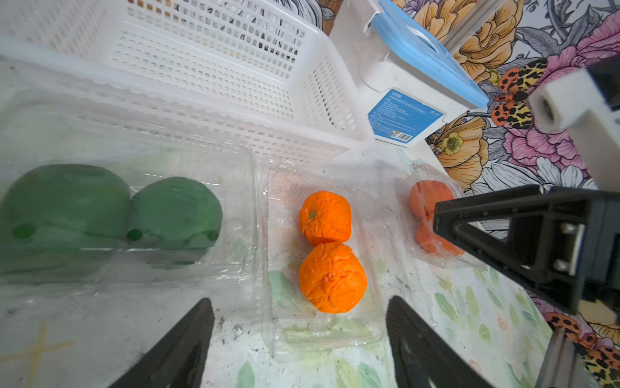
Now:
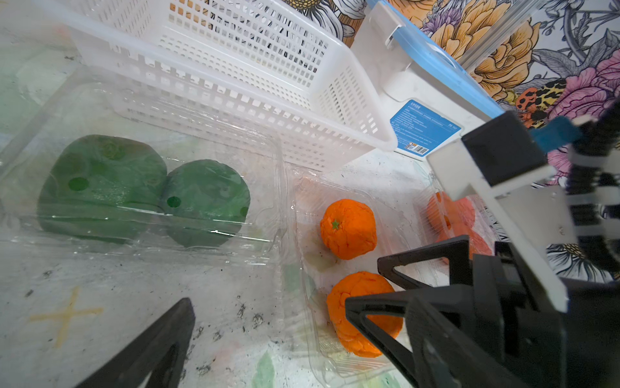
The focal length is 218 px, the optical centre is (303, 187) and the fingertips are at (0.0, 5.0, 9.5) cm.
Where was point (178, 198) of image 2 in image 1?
[140, 230]
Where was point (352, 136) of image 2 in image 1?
[328, 140]
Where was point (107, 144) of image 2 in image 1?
[59, 179]
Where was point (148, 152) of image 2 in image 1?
[106, 179]
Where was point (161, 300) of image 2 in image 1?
[136, 324]
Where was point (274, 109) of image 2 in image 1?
[241, 120]
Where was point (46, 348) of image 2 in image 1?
[18, 386]
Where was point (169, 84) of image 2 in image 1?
[124, 102]
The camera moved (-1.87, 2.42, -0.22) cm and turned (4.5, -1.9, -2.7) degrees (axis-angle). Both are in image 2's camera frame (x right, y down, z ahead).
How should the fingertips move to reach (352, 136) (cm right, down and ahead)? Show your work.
Same point in image 1: (328, 140)
Lens distortion: small
Without the rotation = (328, 140) rotated by (-4.5, 1.9, 2.7) degrees = (337, 159)
Shift in y = 159 − 136 = 23 px
Pixels from centre = 159 − 187 = -28 px
Depth = (focal length × move down − pixels from centre × move ahead) ÷ shift = (218 × 2.42 − (-28) × (-0.22)) ÷ 23 = (527.56 − 6.16) ÷ 23 = 521.4 ÷ 23 = 22.7 cm
Right of the camera ≈ 5.1 cm
Down from the camera ≈ -5.0 cm
From the fingertips = (right, down, depth) − fingertips = (5.1, -5.0, 22.7) − (0.0, 5.0, 9.5) = (5.1, -10.0, 13.2) cm
Between the fingers? no
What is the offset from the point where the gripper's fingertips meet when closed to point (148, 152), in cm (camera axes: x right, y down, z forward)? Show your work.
Same point in image 1: (106, 179)
Lens distortion: small
Without the rotation = (106, 179) rotated by (-4.5, 1.9, 2.7) degrees = (119, 187)
Shift in y = 187 − 152 = 35 px
Pixels from centre = 187 − 187 = 0 px
Depth = (focal length × move down − pixels from centre × move ahead) ÷ shift = (218 × 2.42 − 0 × (-0.22)) ÷ 35 = (527.56 − 0) ÷ 35 = 527.56 ÷ 35 = 15.1 cm
Right of the camera = (x − centre x) × depth ÷ focal length = (148 − 303) × 15.1 ÷ 218 = -10.7 cm
Down from the camera = (y − centre y) × depth ÷ focal length = (152 − 187) × 15.1 ÷ 218 = -2.4 cm
From the fingertips = (right, down, depth) − fingertips = (-10.7, -2.4, 15.1) − (0.0, 5.0, 9.5) = (-10.7, -7.4, 5.6) cm
Between the fingers? no
